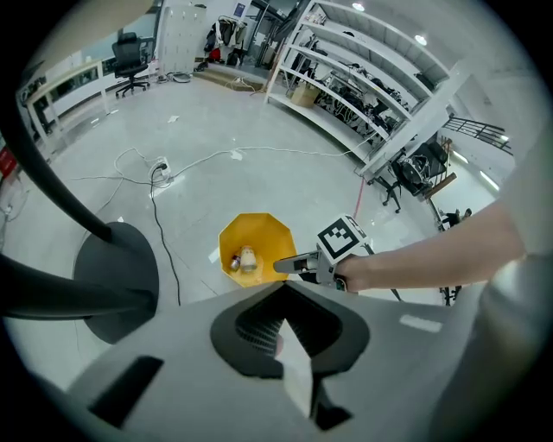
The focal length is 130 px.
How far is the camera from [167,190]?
57.9 centimetres

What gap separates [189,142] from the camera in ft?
2.572

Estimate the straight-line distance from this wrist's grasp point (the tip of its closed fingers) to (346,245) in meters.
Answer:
0.139

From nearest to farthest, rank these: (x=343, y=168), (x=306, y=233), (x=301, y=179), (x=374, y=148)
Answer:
(x=306, y=233)
(x=301, y=179)
(x=343, y=168)
(x=374, y=148)

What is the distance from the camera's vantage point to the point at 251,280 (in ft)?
1.804

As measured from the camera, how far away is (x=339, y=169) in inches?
54.44

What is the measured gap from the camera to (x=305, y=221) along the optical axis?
2.743 feet

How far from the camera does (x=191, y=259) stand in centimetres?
49.7

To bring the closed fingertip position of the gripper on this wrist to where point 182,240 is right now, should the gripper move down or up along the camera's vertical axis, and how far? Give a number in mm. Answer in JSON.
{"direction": "down", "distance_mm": 43}

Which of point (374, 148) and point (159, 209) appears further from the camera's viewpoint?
point (374, 148)

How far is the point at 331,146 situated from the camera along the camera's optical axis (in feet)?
5.438

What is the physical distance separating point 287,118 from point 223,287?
2117mm

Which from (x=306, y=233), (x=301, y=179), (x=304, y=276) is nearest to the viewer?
(x=304, y=276)

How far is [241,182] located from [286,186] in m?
0.320

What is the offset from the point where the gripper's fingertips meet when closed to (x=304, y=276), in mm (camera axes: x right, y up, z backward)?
(46, -72, -159)

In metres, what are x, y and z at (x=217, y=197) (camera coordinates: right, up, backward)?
(-0.350, 0.125, -0.682)

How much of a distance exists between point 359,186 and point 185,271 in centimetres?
176.1

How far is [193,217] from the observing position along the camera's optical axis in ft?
1.915

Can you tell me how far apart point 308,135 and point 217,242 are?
1.684 meters

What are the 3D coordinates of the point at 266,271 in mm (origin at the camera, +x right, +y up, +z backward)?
(-61, -240, -572)

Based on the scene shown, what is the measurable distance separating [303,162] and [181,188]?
1010 mm

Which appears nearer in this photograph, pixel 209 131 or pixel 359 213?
pixel 209 131

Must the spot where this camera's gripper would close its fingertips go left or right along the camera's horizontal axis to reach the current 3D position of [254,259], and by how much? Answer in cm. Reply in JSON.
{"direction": "left", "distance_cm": 11.2}

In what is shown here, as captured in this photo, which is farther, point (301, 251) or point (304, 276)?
point (301, 251)

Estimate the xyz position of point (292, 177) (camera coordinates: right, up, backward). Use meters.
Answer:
(0.099, 0.333, -0.992)

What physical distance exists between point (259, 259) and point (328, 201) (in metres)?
0.739

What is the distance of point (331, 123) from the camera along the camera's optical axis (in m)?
1.698
